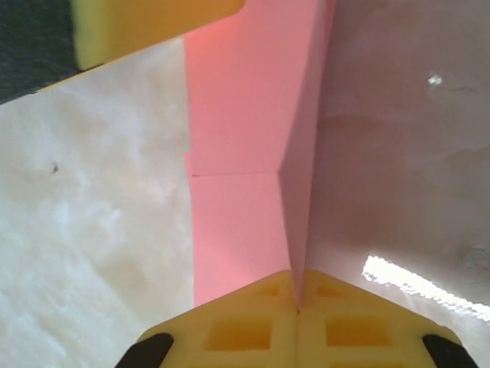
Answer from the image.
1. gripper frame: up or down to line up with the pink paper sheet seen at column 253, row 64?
up
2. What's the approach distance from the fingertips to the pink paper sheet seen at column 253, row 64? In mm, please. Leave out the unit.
48
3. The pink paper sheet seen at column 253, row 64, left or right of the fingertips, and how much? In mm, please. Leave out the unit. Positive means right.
-14
